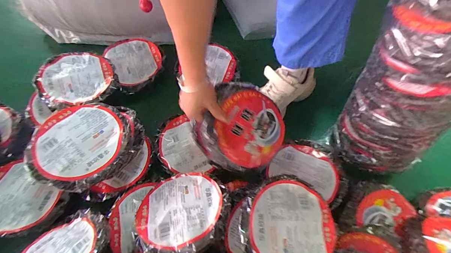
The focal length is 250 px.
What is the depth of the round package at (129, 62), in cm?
66.9
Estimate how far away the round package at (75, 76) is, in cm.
61.3
